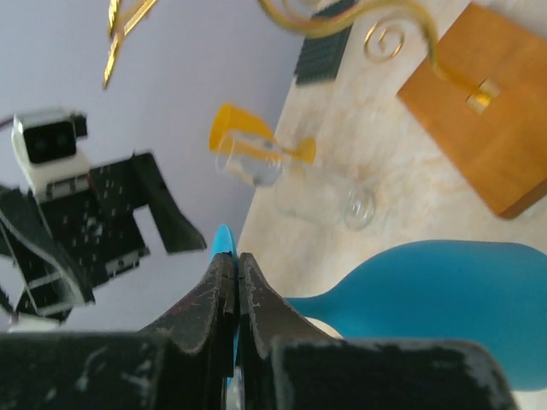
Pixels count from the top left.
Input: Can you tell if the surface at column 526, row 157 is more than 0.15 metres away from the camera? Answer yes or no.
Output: yes
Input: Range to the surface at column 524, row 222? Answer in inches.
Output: 12.8 inches
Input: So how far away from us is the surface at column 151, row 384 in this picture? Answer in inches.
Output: 1.2 inches
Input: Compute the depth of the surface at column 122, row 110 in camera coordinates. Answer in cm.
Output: 72.0 centimetres
